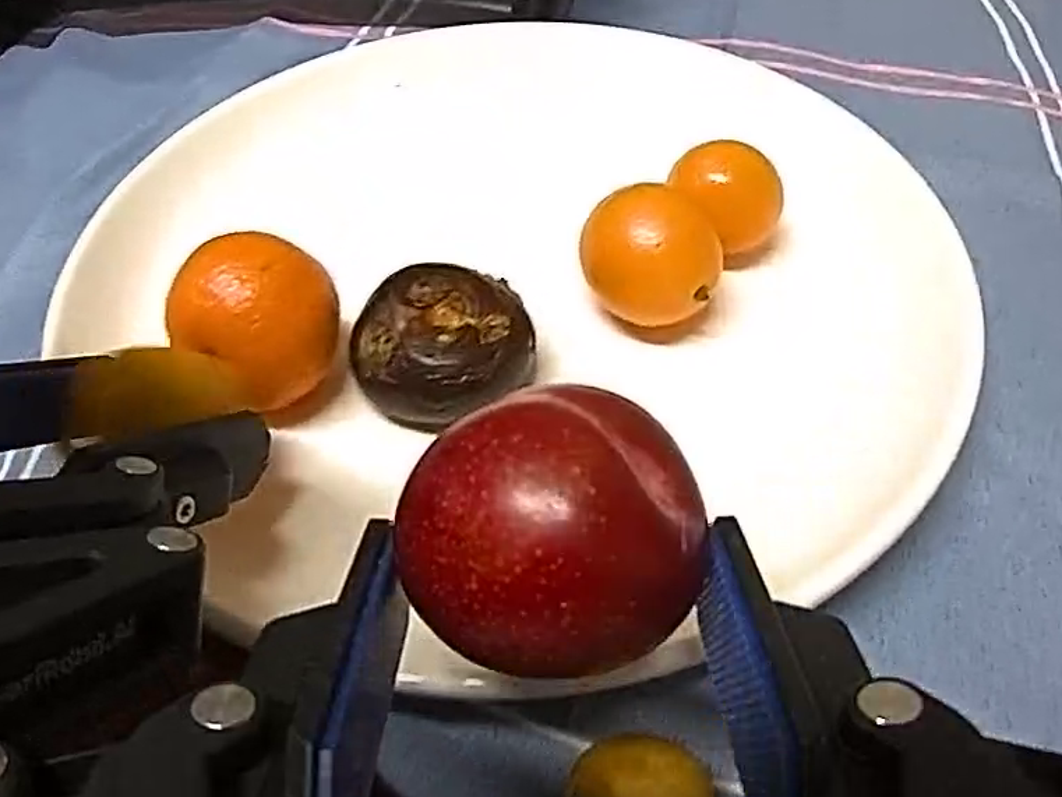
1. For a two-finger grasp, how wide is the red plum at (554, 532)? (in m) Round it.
0.04 metres
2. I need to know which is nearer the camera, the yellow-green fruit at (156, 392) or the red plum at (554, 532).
the red plum
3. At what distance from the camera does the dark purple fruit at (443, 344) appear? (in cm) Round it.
20 centimetres
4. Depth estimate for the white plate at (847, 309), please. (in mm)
233 millimetres
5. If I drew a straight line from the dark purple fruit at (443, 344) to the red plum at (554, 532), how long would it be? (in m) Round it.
0.11 metres
